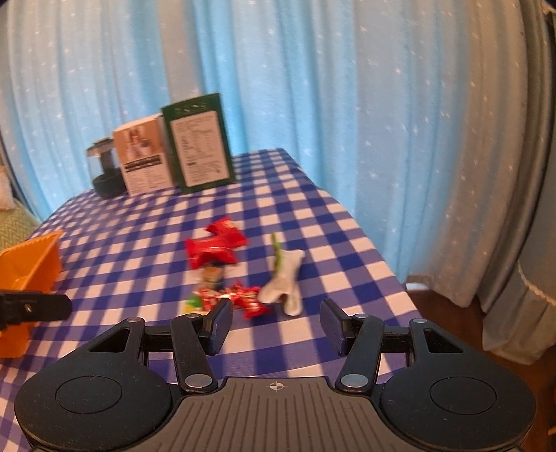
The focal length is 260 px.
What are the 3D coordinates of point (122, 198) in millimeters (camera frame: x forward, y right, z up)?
(636, -424, 81)

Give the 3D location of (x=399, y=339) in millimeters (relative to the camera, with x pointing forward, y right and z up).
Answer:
(81, 43, -39)

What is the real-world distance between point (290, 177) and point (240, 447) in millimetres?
548

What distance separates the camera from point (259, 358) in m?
0.219

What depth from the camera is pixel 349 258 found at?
0.323 metres

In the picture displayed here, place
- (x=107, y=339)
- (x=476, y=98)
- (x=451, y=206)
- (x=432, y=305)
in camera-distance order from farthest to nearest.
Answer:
(x=432, y=305) > (x=451, y=206) > (x=476, y=98) > (x=107, y=339)

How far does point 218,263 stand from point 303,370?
19.1 cm

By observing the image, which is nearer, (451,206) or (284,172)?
(284,172)

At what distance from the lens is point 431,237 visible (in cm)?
101.0

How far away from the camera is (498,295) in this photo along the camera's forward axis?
0.866 meters

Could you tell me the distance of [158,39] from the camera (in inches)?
28.11

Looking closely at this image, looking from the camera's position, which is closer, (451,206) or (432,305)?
(451,206)

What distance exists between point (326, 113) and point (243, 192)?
450mm

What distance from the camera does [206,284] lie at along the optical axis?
29.5 centimetres

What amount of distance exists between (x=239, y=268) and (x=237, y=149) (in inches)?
24.15

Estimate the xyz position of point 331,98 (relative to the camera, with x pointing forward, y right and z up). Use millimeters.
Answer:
(749, 165, 398)

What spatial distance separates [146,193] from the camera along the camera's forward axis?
62.4 centimetres

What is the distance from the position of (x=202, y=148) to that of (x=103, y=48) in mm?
719

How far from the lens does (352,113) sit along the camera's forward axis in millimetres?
763

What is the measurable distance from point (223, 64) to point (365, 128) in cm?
50.6

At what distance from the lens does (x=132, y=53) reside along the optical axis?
0.690 metres

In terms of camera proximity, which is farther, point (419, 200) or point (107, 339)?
point (419, 200)

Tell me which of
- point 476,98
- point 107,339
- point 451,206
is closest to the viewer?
point 107,339
